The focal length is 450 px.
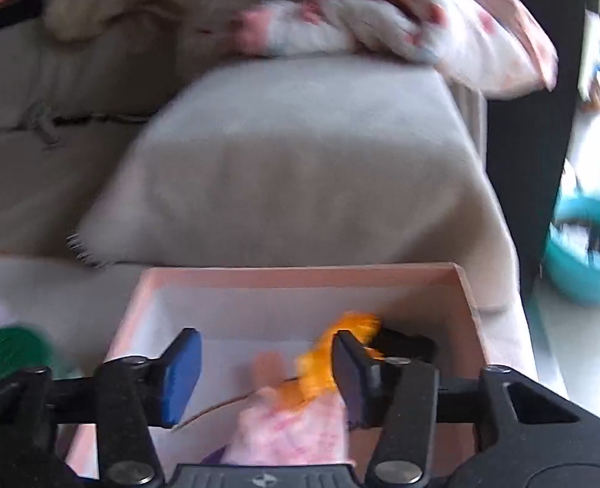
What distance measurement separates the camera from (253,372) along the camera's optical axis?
28.7 centimetres

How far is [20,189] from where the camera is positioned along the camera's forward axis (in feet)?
2.189

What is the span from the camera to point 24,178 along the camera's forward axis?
699mm

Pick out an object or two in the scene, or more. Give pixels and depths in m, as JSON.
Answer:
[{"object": "pink box", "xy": [301, 275], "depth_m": 0.266}, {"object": "grey sofa", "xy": [295, 151], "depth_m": 0.289}]

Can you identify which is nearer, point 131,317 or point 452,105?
point 131,317

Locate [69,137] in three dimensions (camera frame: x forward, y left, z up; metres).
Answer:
(0.834, 0.475, 0.220)

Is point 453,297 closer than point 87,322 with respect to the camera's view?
Yes

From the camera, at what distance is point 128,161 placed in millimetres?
307

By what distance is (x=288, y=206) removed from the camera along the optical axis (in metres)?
0.306

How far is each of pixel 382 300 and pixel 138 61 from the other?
0.814 m

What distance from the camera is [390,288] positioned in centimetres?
27.0

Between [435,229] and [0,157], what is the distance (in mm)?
907

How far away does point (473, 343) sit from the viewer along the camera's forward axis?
8.73 inches

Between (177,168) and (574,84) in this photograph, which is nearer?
(177,168)

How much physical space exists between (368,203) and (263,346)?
0.384ft

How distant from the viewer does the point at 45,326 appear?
0.323 meters

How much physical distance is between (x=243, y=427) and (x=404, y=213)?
17.0 cm

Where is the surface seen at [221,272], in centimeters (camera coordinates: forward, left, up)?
(26.8, 4.6, -1.7)
